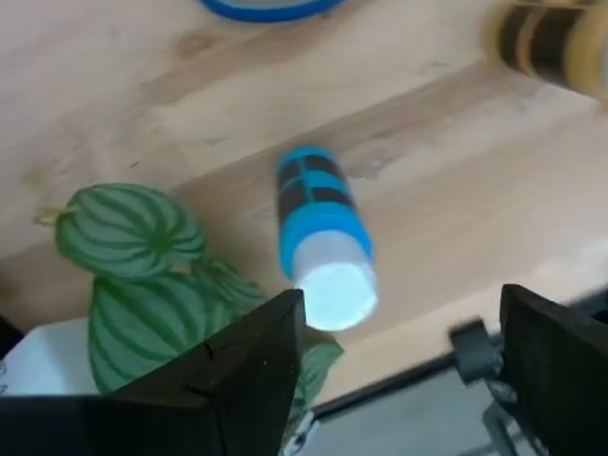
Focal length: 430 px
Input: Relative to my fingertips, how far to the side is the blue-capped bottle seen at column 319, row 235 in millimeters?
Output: left 24 millimetres
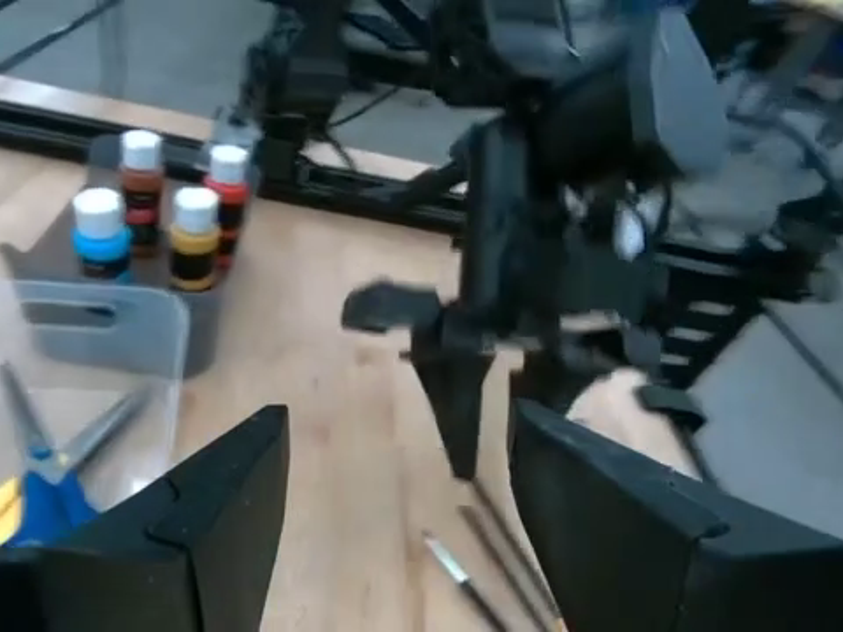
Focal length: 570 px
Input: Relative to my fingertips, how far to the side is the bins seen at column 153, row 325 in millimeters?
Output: left 127 millimetres
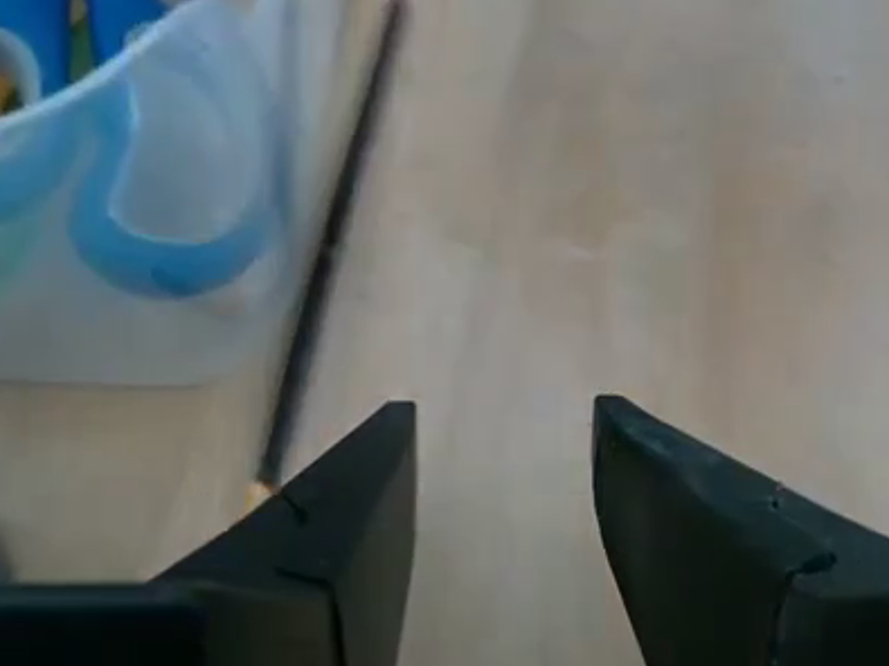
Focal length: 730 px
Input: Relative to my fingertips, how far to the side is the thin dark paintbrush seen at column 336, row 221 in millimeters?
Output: left 32 millimetres
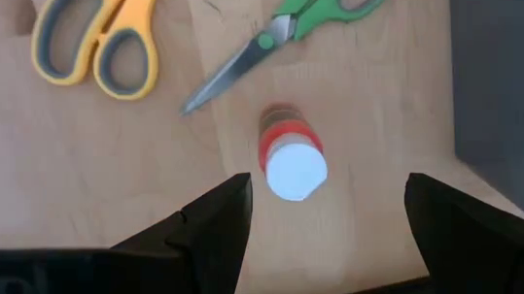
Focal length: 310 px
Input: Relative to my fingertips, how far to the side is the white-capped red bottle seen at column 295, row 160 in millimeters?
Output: left 12 millimetres
